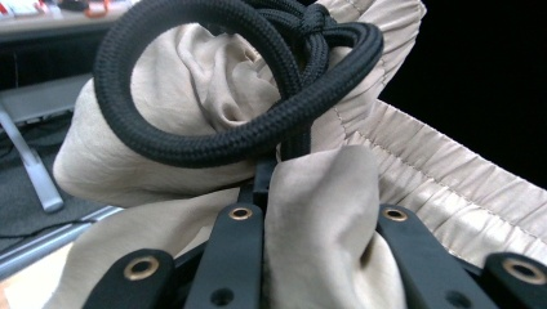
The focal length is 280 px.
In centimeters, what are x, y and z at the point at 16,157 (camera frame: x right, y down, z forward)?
(-132.0, 1.5, 142.3)

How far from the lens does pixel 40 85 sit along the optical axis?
128.7 cm

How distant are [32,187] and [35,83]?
1.593 feet

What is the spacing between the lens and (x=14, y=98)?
1247 mm

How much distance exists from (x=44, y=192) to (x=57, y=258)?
1.128m

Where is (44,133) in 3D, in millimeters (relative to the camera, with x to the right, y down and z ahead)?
(-1305, -123, 1580)

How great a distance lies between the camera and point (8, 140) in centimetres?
141.3

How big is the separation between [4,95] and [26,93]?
73 millimetres

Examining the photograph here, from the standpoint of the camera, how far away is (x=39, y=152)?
1.461 metres

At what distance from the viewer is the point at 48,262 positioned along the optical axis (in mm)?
363

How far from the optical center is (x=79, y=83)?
1.388 m

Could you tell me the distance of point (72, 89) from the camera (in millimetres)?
1378

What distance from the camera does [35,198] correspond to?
49.50 inches

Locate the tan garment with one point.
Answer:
[323,213]
